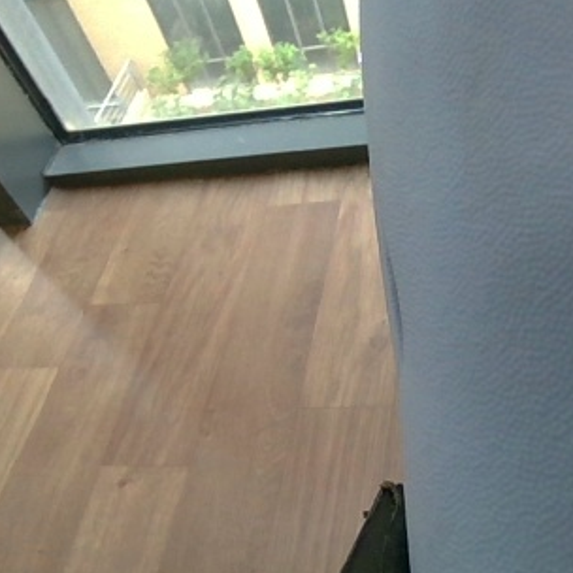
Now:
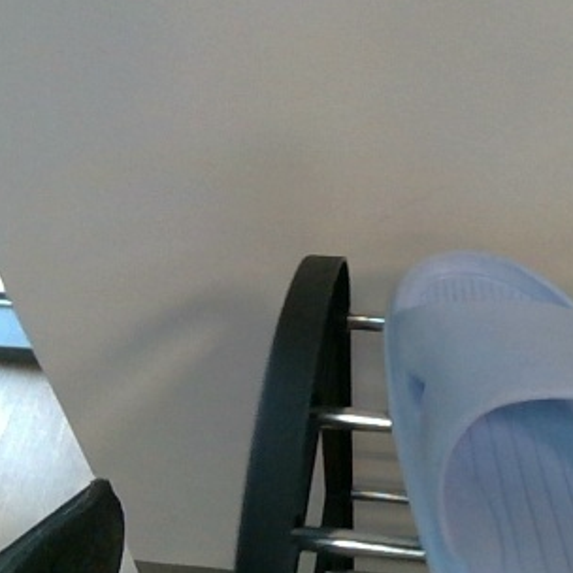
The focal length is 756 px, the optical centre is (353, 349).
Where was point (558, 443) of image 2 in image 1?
out of view
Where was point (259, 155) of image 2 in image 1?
out of view
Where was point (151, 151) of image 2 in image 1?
out of view
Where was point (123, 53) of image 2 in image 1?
out of view
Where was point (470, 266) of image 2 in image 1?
out of view
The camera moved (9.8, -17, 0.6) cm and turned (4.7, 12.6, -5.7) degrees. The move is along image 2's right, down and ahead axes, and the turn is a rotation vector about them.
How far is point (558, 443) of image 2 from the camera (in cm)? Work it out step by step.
Same point in image 1: out of view, so can't triangulate
Depth ≈ 29.5 cm
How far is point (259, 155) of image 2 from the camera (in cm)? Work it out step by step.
Same point in image 1: out of view, so can't triangulate
Depth ≈ 35.4 cm
